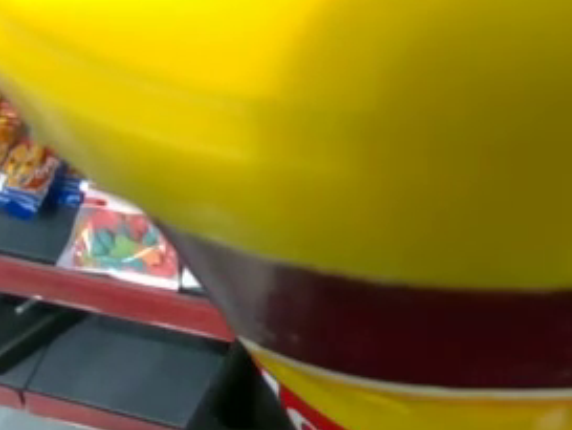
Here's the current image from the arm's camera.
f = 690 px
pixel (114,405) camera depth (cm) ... 108
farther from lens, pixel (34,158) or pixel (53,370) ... pixel (53,370)
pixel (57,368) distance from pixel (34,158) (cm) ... 47
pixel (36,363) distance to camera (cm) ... 114
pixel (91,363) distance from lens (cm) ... 112
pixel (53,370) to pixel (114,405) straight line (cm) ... 12
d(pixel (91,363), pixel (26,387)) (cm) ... 10
